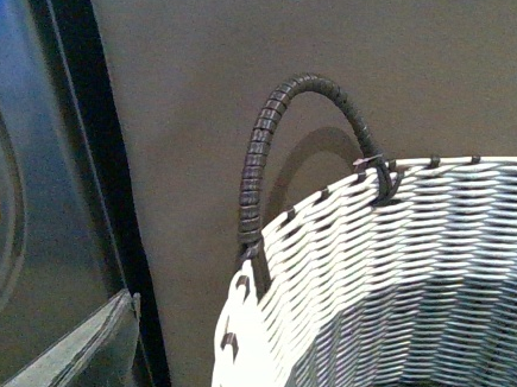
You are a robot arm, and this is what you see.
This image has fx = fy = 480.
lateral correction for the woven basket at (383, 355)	right 8.7 cm
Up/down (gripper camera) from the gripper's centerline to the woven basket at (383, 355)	down
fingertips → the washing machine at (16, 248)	37.5 cm
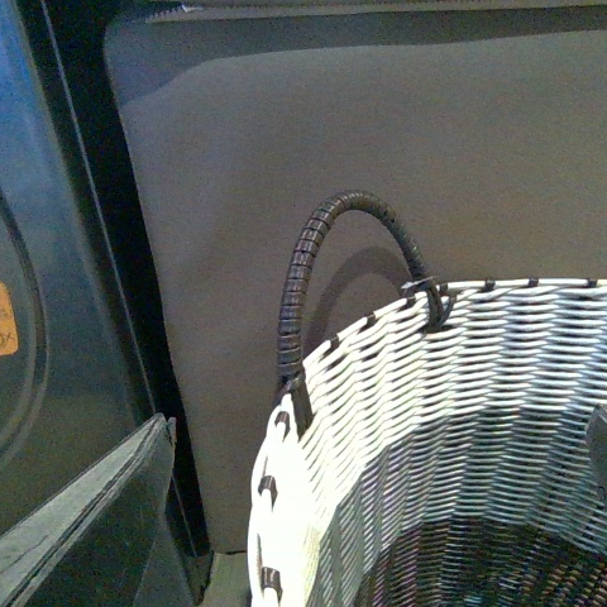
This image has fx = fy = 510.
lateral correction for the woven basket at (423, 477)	right 7.2 cm
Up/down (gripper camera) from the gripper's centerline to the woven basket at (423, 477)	down
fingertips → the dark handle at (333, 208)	17.4 cm
